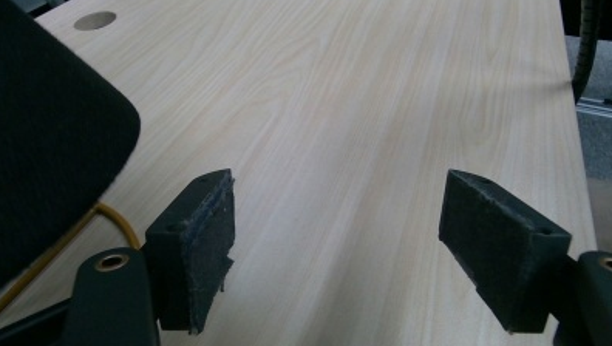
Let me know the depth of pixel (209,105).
Approximately 29.3 cm.

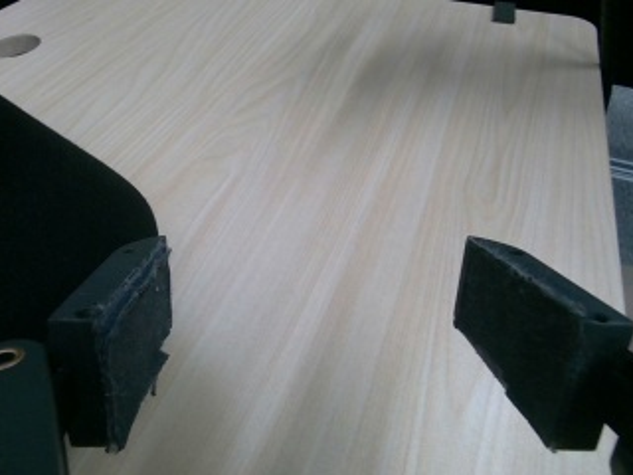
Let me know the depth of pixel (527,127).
Approximately 32.6 cm.

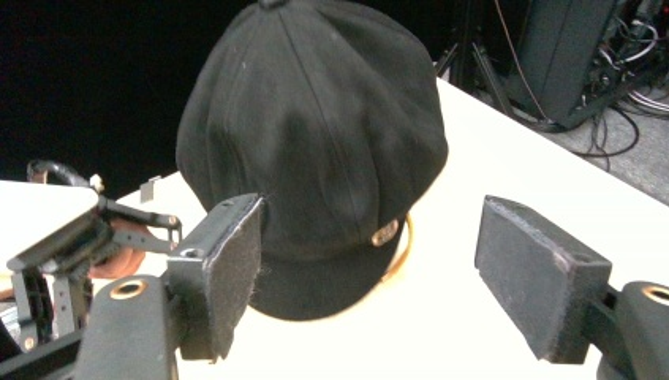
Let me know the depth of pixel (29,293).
Approximately 23.3 cm.

